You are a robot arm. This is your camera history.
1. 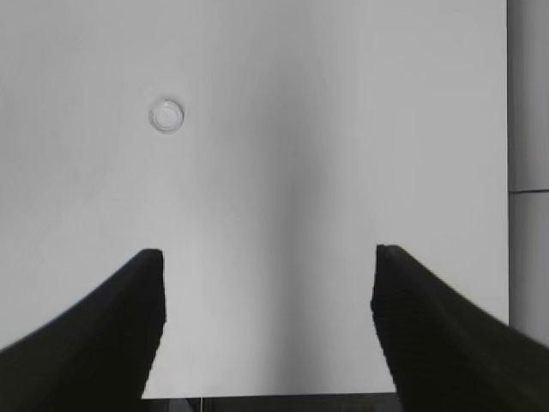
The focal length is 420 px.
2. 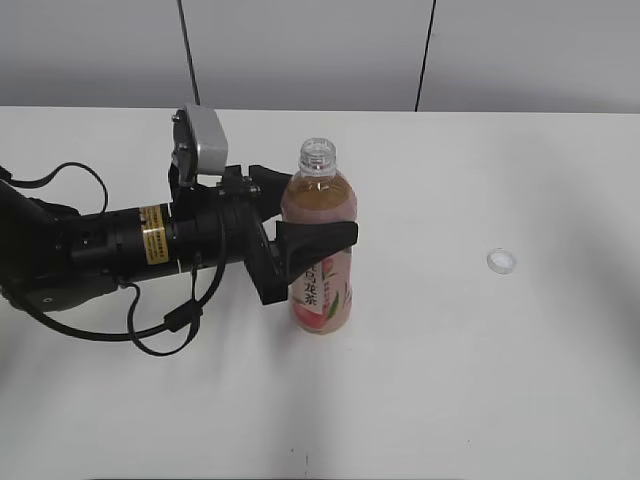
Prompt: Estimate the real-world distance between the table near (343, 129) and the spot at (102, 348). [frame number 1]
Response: That's roughly 35 centimetres.

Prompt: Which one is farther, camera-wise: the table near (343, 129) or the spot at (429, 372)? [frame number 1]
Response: The table near (343, 129) is deeper.

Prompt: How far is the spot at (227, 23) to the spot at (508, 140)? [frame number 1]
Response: I'd say 31 centimetres.

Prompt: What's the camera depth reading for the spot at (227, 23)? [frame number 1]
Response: The camera is 40 centimetres from the spot at (227, 23).

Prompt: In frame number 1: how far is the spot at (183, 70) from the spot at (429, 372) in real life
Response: They're about 36 centimetres apart.

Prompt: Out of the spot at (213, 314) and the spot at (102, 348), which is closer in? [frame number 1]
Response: The spot at (102, 348) is closer to the camera.

